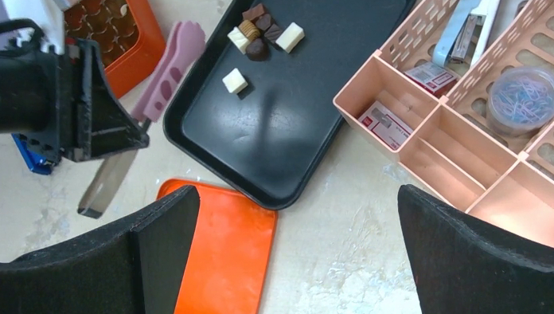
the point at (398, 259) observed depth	37.3 cm.
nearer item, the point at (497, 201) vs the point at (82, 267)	The point at (82, 267).
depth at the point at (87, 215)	34.1 cm.
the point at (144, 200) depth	52.7 cm.
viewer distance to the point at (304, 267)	41.3 cm.
